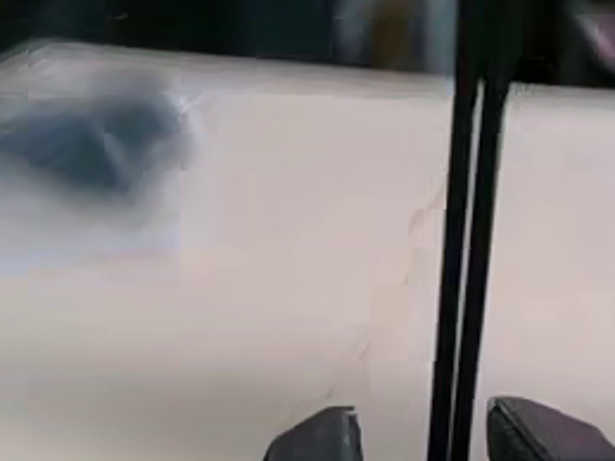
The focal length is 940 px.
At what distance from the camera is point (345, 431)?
8.6cm

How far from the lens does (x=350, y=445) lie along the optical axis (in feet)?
0.273

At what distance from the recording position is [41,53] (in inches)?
32.46

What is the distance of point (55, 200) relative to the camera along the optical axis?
1.811ft

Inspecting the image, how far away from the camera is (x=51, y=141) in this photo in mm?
583
